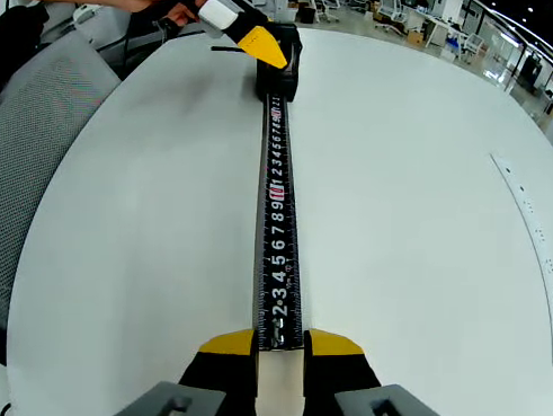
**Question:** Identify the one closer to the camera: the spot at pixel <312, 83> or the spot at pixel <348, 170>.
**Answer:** The spot at pixel <348, 170>.

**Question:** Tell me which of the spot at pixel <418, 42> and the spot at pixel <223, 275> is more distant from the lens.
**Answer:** The spot at pixel <418, 42>.

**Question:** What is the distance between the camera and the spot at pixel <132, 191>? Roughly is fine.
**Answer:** 18 cm.

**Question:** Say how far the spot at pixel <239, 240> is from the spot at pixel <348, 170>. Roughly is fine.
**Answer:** 11 cm.

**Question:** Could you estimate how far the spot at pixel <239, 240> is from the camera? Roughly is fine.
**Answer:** 16 cm.

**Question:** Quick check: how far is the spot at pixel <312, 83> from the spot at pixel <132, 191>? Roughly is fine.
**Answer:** 24 cm.

